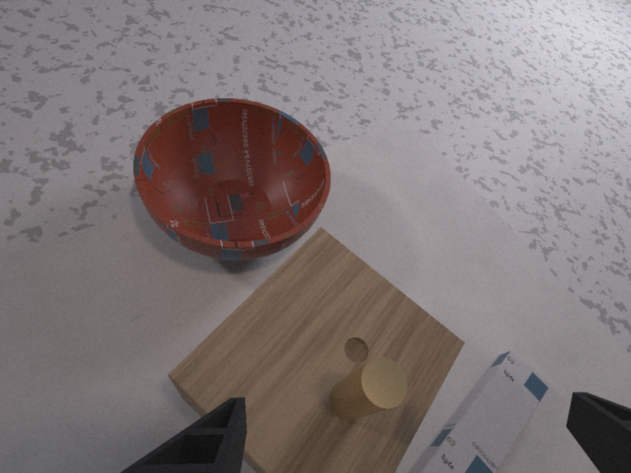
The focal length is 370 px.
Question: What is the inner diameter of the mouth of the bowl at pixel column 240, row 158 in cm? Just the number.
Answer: 11.0

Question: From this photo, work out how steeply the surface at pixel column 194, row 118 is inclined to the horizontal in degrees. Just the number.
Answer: 83

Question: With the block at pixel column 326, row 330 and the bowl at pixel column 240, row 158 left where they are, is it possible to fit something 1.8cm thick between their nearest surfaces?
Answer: No

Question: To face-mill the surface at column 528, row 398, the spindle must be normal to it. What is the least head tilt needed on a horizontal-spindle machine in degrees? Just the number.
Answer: 90

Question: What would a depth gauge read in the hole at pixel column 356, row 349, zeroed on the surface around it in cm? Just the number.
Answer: 0.3

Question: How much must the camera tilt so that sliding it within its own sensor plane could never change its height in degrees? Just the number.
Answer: 33

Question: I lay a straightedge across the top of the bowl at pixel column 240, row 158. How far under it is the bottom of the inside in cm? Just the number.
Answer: 4.7

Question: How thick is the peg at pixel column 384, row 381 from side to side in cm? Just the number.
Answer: 1.6

